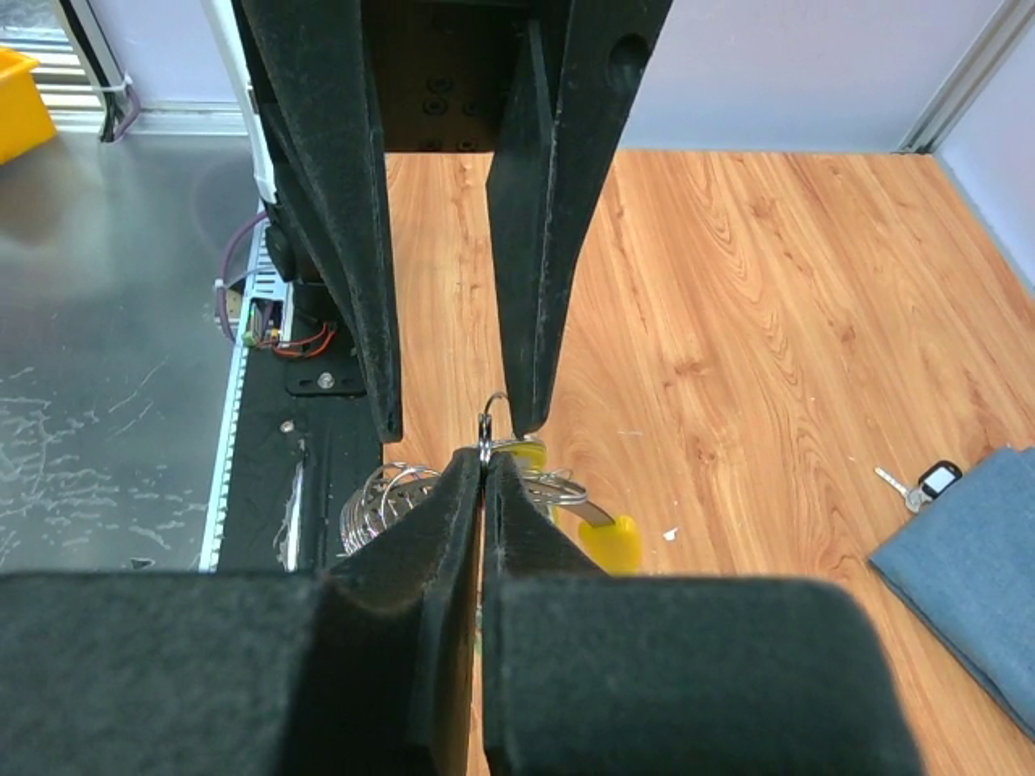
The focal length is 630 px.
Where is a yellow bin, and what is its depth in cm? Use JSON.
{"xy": [26, 125], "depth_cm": 64.8}
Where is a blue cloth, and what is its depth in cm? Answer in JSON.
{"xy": [958, 565], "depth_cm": 49.3}
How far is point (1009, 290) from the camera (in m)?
0.698
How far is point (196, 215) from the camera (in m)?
0.639
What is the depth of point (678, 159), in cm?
76.7
